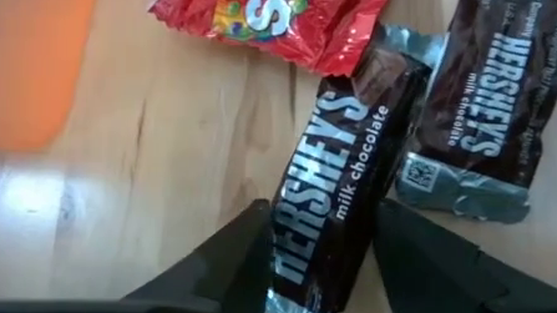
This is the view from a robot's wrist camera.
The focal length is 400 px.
Okay, the point at (461,287) versus the point at (361,286): which one's closer to the camera?

the point at (461,287)

Okay, the point at (357,166) versus the point at (254,109): which one's closer to the camera?

the point at (357,166)

Okay, the point at (414,134) versus the point at (67,145): which one's closer to the camera?

the point at (414,134)

How far from the camera would you say the point at (60,213) is?

around 14.2 cm

How much is the distance from the point at (357,166) to the point at (414,134)?

around 1.6 cm

Straight-line distance, the point at (254,109) to the point at (461,287)?

around 7.9 cm

